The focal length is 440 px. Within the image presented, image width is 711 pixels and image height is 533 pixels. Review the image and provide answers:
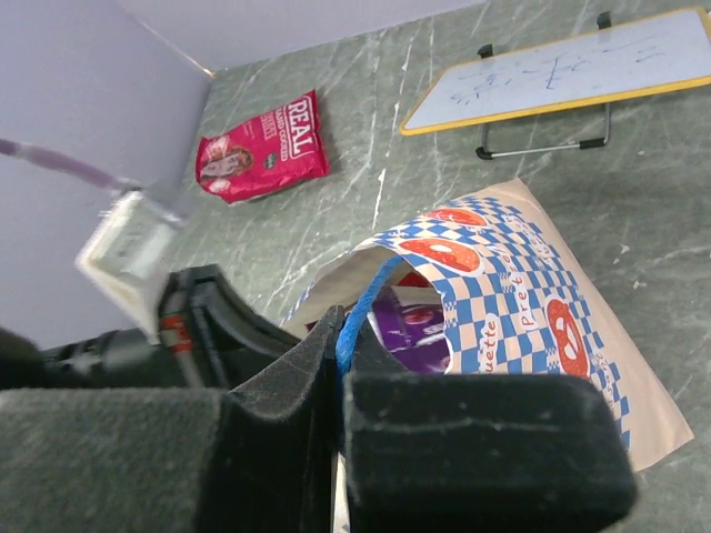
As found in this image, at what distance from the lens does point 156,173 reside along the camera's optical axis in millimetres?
917

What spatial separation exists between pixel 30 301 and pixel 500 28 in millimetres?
877

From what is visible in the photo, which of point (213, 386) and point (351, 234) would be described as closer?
point (213, 386)

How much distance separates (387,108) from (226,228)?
366mm

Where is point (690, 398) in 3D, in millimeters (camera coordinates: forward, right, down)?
(407, 308, 127)

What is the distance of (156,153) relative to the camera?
91.4 cm

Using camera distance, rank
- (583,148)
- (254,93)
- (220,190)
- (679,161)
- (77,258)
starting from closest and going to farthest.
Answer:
(679,161) < (583,148) < (220,190) < (77,258) < (254,93)

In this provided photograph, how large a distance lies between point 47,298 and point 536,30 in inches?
35.35

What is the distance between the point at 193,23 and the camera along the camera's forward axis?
852 mm

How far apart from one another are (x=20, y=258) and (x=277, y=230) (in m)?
0.431

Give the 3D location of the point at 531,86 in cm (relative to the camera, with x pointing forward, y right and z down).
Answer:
(46.2, 17.9, -18.9)

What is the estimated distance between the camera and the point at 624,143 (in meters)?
0.500

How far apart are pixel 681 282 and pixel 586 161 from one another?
17.1cm

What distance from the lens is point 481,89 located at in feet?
1.658

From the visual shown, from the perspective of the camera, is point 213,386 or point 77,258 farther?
point 77,258

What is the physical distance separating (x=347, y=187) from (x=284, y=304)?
210 millimetres

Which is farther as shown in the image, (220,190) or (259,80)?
(259,80)

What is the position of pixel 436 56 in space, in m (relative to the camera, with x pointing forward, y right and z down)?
(0.675, 0.112, -0.322)

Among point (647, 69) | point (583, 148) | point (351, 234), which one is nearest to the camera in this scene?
point (647, 69)

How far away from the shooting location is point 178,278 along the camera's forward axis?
0.242m

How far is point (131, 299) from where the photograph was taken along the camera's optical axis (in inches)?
7.80

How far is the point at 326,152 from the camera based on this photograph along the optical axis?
2.417ft

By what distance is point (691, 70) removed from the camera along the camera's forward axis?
0.363 m
